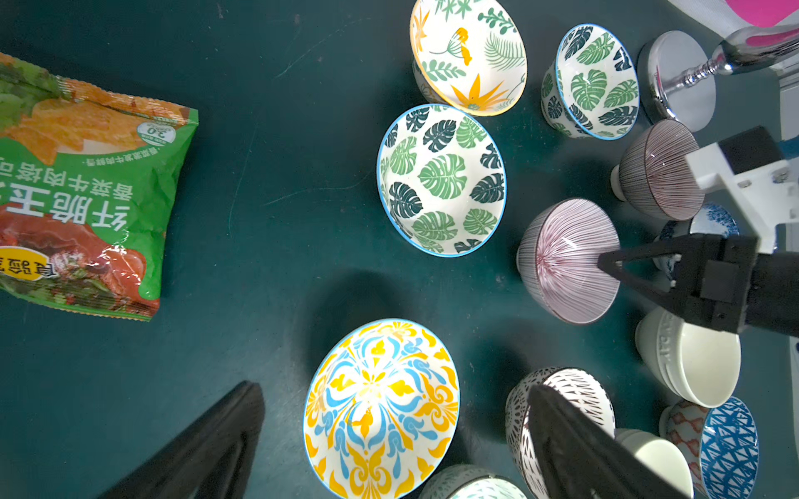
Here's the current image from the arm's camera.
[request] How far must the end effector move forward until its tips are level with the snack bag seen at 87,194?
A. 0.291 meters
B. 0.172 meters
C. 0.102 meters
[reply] C.
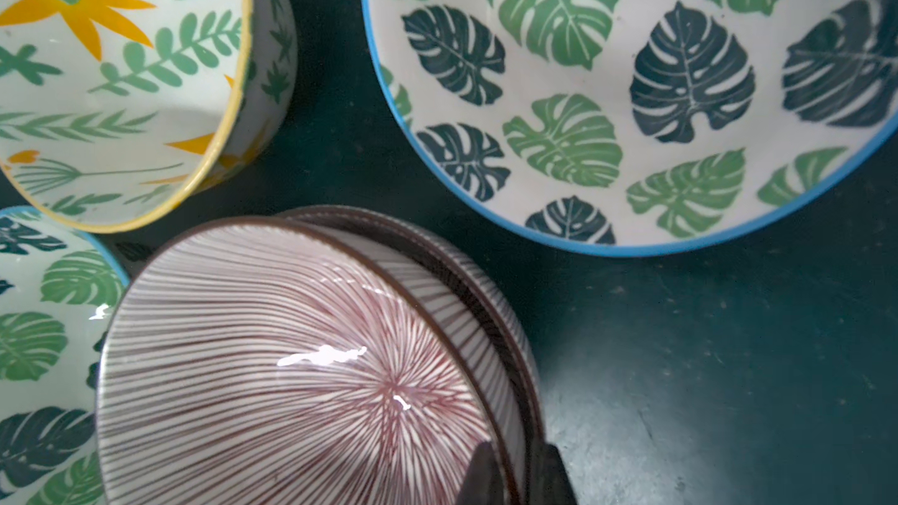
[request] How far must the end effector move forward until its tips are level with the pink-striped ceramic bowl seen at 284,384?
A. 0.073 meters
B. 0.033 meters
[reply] B.
